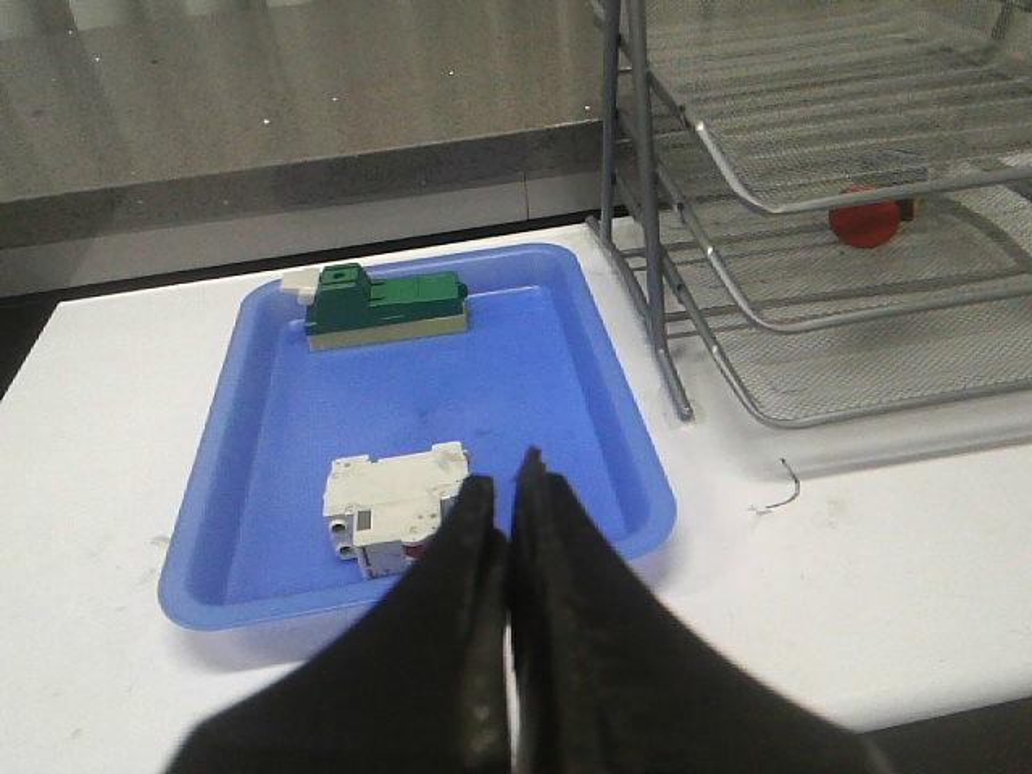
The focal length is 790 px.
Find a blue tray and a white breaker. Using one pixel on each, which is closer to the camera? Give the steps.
Blue tray: pixel (532, 374), depth ≈ 54.1 cm
White breaker: pixel (384, 507), depth ≈ 40.6 cm
Compare the depths: 40.6 < 54.1
Closer to the camera: white breaker
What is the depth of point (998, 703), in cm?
34.3
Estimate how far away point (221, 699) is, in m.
0.370
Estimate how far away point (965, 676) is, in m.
0.345
